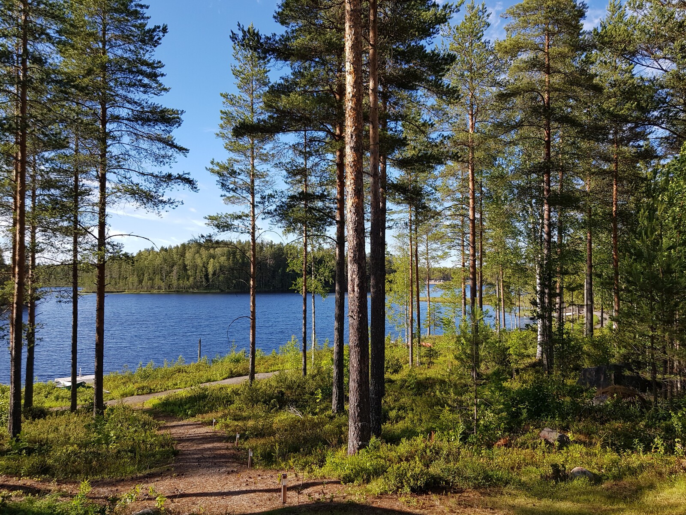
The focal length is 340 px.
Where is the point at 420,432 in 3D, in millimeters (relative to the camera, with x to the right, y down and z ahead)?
(2071, 4661, 8969)

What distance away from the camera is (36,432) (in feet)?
35.5

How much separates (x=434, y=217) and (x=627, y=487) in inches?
456

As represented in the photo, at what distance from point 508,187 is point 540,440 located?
1144 centimetres

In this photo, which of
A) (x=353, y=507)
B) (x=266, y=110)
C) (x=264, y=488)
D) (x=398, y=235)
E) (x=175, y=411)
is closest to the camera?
(x=353, y=507)

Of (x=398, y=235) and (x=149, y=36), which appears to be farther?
(x=398, y=235)

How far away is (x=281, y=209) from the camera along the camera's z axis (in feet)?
37.1

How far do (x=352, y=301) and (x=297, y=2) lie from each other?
831cm

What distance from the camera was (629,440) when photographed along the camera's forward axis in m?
8.26

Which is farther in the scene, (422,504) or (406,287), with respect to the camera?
(406,287)

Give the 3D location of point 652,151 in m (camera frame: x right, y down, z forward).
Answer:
(11.94, -4.08, 13.01)

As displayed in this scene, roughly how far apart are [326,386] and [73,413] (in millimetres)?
10395

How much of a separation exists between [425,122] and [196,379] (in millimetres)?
20574

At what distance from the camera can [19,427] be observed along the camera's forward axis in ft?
32.7

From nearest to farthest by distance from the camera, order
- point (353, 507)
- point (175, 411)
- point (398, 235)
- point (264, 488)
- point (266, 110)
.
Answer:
point (353, 507) < point (264, 488) < point (266, 110) < point (175, 411) < point (398, 235)

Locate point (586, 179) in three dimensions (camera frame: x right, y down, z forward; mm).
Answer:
(13414, -4314, 18578)

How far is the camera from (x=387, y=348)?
87.4ft

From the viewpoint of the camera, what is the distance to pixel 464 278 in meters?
16.8

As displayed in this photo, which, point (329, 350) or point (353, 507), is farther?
point (329, 350)

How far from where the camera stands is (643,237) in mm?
8602

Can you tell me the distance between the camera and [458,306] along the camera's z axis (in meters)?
25.6

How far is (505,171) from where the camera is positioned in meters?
17.0

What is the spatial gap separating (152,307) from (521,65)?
78662 millimetres
